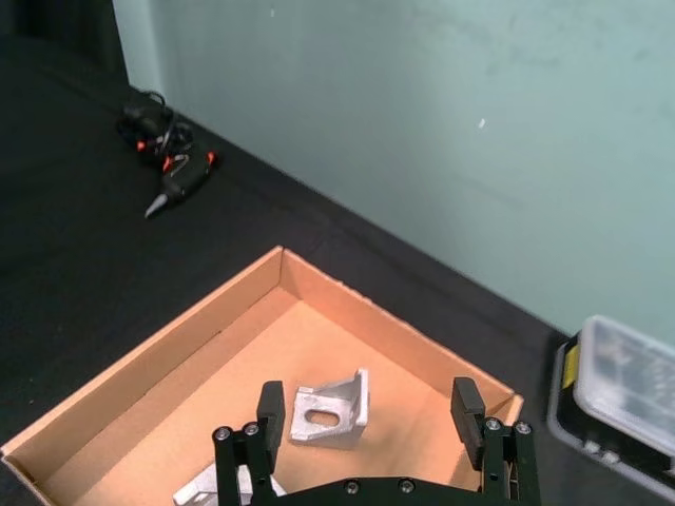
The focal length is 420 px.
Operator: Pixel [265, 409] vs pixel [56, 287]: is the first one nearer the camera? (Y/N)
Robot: Y
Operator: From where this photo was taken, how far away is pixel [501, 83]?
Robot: about 549 millimeters
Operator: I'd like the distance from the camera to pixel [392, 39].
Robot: about 605 millimeters
